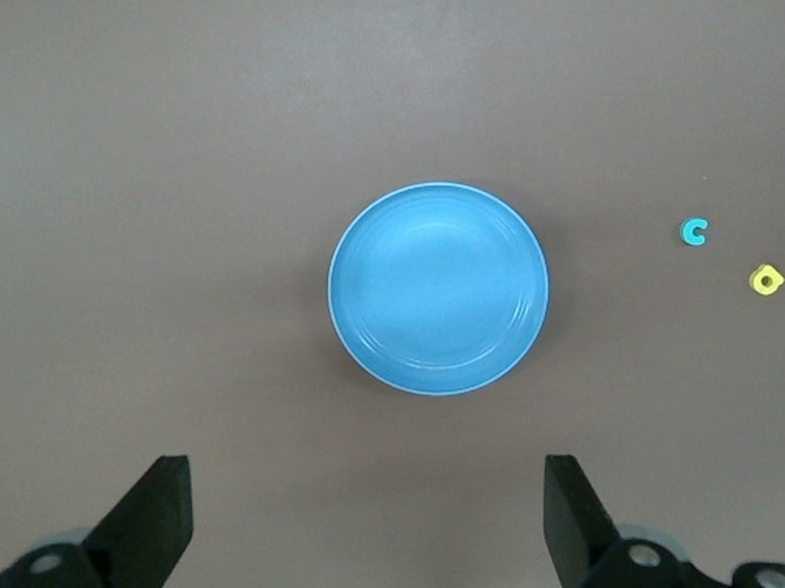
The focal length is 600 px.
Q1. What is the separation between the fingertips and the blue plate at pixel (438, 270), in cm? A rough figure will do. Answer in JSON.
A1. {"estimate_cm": 39}

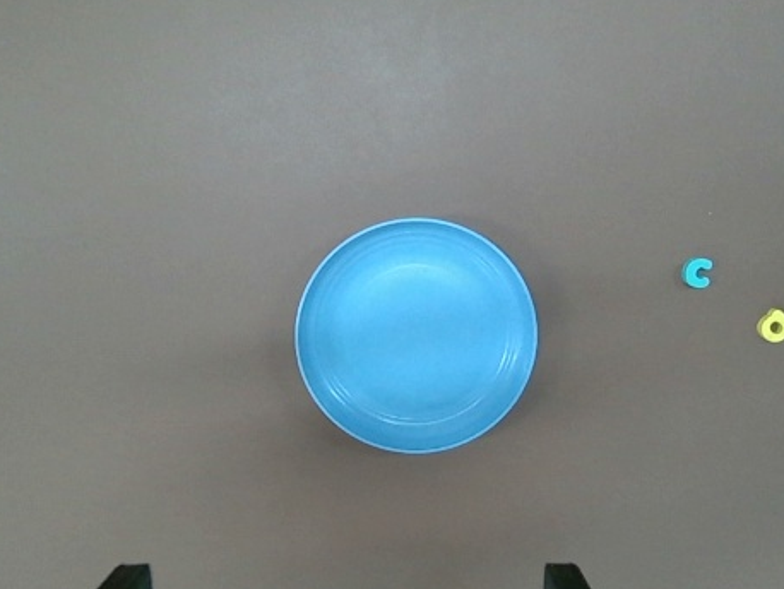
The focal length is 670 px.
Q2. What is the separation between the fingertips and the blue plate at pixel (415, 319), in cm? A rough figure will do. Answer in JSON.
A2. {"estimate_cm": 40}

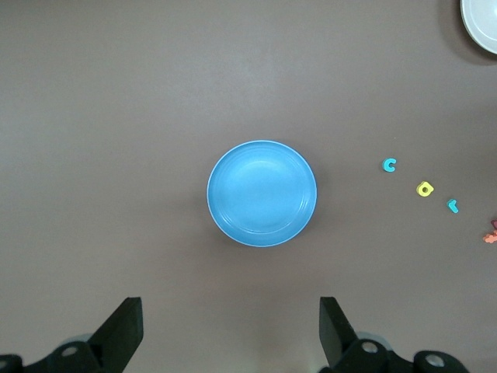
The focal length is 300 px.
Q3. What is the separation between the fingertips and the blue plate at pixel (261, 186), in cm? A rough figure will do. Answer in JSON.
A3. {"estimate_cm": 40}

